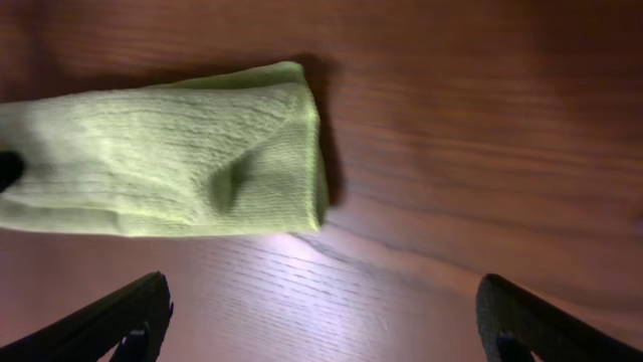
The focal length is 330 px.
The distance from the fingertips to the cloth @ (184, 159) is 12.3 centimetres.
